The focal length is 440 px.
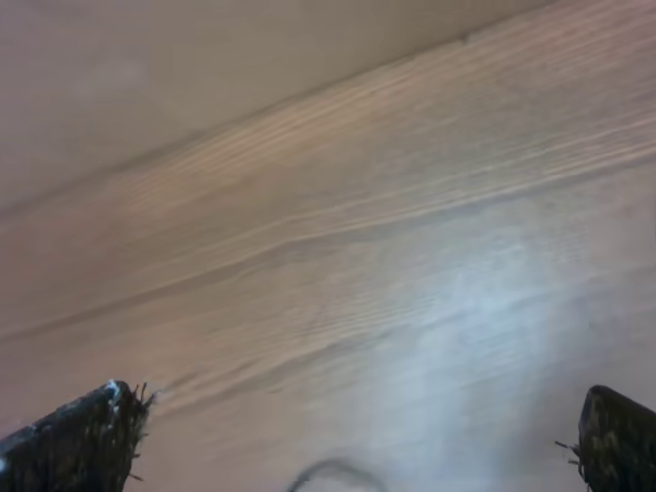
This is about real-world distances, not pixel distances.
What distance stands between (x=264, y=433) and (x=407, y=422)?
12.9 centimetres

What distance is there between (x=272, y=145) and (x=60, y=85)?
7.71 inches

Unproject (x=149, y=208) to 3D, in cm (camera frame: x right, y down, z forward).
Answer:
(-20.0, -4.3, 52.0)

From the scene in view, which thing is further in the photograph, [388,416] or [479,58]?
[479,58]

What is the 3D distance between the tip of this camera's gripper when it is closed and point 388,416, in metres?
0.284

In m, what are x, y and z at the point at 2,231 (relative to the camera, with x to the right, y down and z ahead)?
(-0.421, -0.019, 0.610)

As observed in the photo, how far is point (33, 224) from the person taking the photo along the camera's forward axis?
58.9 cm

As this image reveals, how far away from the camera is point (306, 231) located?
0.431 meters

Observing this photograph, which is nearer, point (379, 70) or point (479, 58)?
point (479, 58)

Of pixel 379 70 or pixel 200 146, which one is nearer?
pixel 379 70

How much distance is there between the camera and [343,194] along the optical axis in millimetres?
426

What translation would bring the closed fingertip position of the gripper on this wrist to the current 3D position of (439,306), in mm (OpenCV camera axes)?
(85, 16, 269)

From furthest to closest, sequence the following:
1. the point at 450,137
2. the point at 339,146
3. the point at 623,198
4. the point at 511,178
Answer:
the point at 339,146 → the point at 450,137 → the point at 511,178 → the point at 623,198

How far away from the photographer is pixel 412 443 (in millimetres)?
344

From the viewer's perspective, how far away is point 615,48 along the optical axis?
360 mm

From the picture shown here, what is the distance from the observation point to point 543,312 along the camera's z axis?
33.0 centimetres

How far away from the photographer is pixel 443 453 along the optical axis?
1.093ft

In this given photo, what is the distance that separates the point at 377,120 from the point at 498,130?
11.6 centimetres

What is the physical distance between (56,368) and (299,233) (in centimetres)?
31.5

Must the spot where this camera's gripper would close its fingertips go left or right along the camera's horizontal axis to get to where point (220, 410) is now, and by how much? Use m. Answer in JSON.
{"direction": "left", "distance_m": 0.106}

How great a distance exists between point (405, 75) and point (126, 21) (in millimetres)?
247

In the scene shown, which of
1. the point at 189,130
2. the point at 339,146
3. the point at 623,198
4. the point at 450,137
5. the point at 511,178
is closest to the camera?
the point at 623,198

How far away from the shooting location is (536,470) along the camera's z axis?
1.003 ft

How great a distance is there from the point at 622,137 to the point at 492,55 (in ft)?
0.460

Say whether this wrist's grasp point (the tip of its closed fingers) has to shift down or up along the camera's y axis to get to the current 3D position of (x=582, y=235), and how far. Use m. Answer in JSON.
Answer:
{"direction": "up", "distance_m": 0.042}

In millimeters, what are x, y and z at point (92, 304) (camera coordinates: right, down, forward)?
(-260, 64, 514)

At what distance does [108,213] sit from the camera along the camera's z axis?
0.542 m
